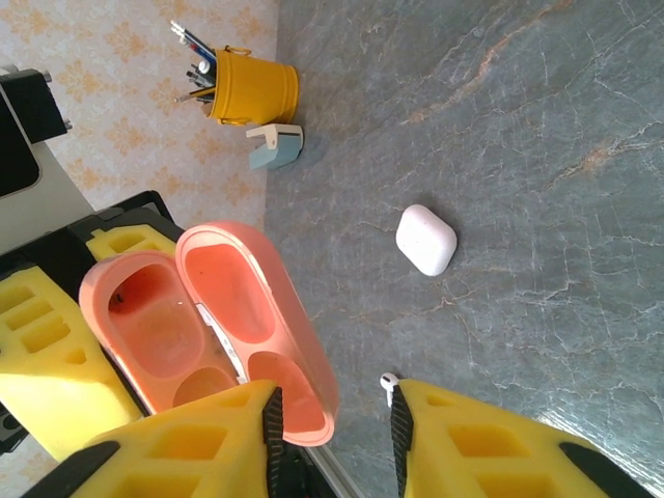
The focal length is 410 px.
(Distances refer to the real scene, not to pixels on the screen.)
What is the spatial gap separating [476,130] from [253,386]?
27.4cm

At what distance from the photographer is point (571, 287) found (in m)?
0.239

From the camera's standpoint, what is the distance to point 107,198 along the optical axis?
0.653 m

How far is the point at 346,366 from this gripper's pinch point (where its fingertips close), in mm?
385

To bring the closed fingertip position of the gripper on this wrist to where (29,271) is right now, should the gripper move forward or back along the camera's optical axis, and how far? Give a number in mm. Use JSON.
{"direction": "forward", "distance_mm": 33}

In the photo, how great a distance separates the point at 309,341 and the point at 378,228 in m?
0.314

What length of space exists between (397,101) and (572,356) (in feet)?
0.856

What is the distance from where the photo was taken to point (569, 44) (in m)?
0.240

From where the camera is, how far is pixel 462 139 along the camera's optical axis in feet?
1.026

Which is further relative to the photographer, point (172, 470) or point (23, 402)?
point (23, 402)

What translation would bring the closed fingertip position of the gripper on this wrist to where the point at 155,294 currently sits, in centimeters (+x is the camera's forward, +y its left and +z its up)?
(2.1, 5.2, 2.1)

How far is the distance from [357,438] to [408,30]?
1.371 feet

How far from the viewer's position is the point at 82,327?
110 mm

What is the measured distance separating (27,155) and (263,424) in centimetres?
14.2

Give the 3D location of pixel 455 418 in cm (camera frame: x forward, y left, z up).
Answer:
(7.1, -2.1, -3.0)

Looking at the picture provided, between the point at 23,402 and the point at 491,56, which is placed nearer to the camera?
the point at 23,402

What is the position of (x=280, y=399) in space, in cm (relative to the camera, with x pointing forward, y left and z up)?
(9.0, 1.2, -3.4)

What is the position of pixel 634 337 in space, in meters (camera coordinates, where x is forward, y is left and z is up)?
(0.210, -0.156, -0.048)

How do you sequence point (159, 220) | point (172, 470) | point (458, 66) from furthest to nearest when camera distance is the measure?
point (458, 66) → point (159, 220) → point (172, 470)

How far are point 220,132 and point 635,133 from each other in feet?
2.101

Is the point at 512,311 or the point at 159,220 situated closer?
the point at 159,220

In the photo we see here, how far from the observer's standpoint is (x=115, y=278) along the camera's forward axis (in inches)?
4.08

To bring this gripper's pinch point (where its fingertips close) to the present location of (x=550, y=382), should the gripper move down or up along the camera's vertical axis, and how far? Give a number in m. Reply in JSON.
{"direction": "down", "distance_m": 0.050}

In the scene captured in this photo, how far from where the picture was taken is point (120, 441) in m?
0.063

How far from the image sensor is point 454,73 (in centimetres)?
31.9

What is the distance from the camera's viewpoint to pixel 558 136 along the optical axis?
0.245 m

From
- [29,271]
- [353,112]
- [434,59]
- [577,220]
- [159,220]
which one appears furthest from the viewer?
[353,112]
